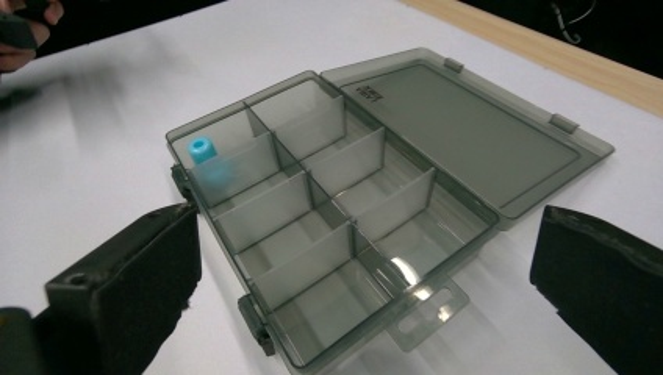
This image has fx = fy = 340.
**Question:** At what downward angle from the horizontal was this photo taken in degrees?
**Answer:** 50°.

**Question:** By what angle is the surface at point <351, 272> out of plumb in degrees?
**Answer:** 86°.

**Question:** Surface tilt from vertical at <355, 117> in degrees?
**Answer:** 1°.

